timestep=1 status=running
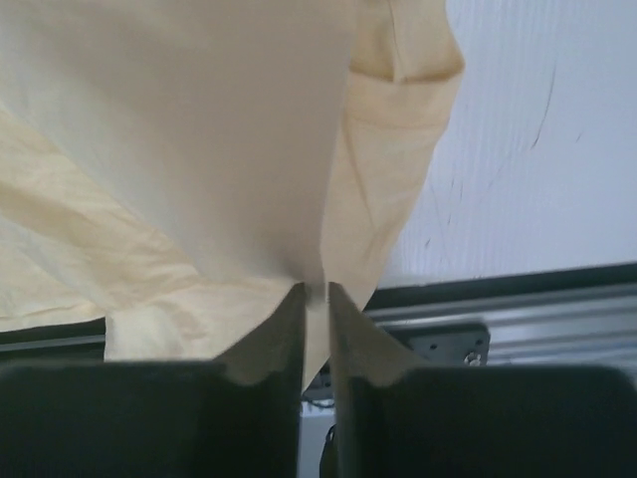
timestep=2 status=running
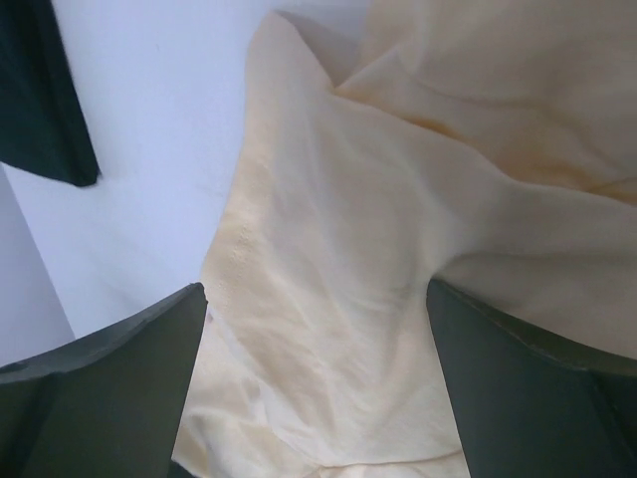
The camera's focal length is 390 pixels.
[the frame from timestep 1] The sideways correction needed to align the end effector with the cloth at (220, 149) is 2.4 in to the left.
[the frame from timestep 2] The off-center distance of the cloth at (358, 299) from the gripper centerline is 0.7 in to the right.
